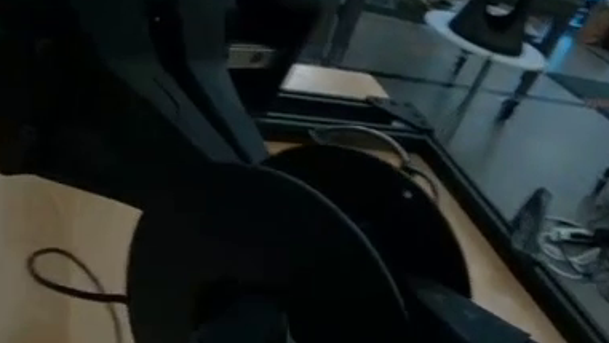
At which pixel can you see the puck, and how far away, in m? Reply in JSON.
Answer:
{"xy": [261, 227], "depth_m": 0.093}

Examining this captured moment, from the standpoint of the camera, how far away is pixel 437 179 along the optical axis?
526 mm

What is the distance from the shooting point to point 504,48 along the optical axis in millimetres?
1614

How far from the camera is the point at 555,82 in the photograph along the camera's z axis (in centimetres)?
415.4

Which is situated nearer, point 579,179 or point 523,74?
point 579,179

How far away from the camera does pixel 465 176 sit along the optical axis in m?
0.518

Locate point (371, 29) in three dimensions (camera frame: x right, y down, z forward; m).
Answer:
(0.455, -0.968, 3.631)

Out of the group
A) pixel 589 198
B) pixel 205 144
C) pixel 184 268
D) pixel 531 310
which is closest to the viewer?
pixel 184 268

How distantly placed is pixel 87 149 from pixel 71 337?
0.553 ft

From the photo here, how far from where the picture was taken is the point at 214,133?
0.446 feet

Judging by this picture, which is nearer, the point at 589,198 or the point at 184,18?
the point at 184,18

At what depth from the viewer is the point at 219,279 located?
0.098 m

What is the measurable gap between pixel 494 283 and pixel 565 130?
3254 millimetres

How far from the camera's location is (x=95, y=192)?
0.146 m

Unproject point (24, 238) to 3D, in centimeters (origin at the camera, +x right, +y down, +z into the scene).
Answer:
(-17.2, 4.1, 31.1)

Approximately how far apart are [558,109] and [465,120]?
3.396ft

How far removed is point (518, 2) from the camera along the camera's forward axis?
1661mm
